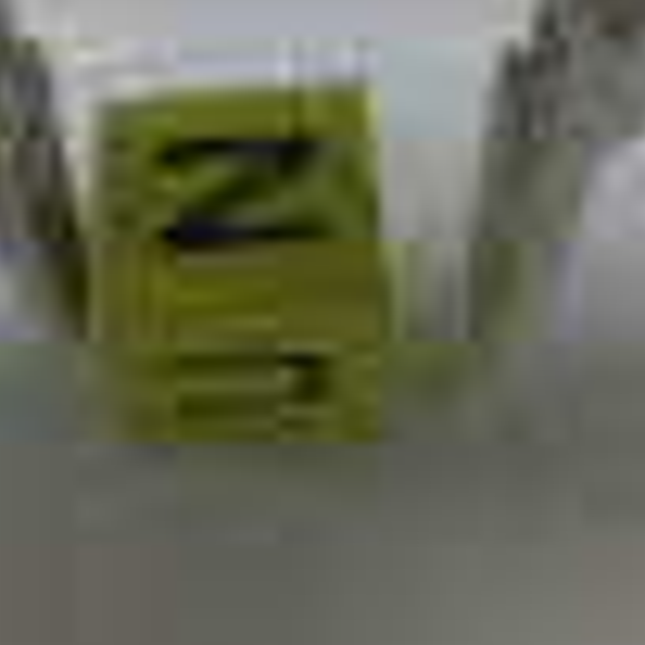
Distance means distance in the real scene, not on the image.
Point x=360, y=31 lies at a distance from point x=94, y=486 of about 87 mm.
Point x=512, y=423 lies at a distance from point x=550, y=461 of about 7 mm.
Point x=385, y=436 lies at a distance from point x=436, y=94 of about 60 mm.
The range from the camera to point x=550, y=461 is 178 mm.
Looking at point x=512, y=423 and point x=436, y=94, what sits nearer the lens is point x=512, y=423.
